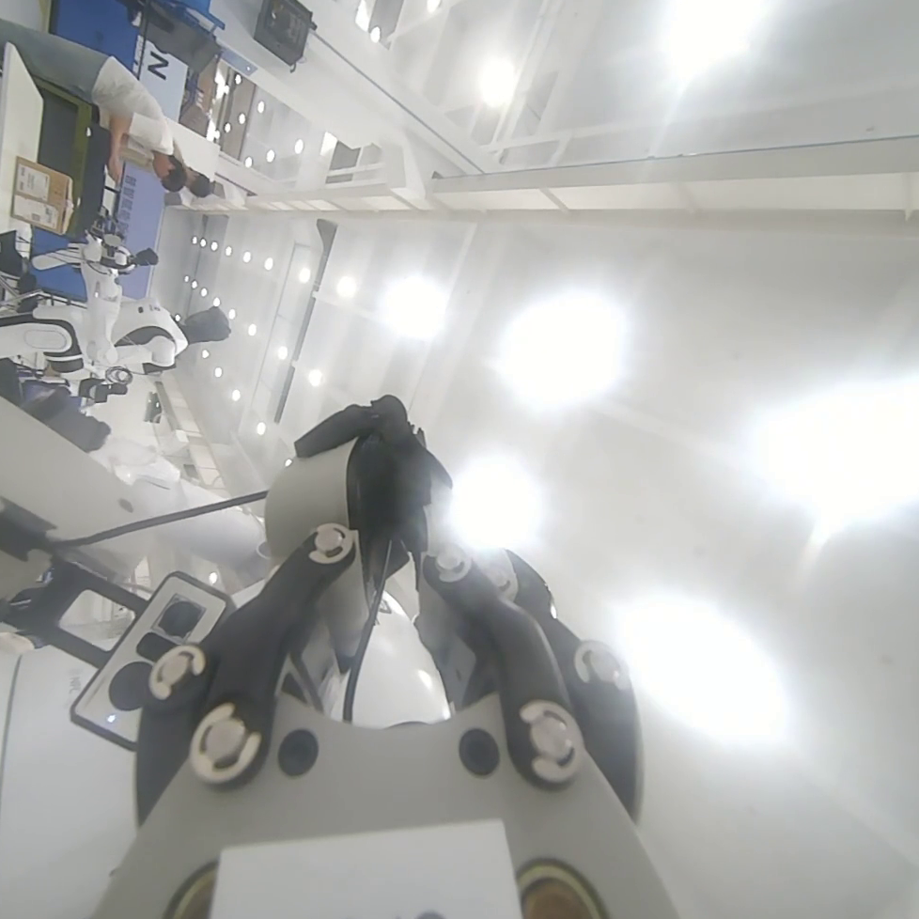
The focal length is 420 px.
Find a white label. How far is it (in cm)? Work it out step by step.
Pixel: (437, 889)
Opposite edges: (216, 887), (516, 887)
Apparent size = 516 - 216 = 300 px
Physical size ≈ 3.6 cm
Distance = focal length · physical size / apparent size = 420 · 3.6 / 300 = 5.0 cm
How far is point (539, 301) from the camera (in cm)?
286.0
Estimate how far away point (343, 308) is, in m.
4.962
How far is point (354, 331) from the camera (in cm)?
476.4
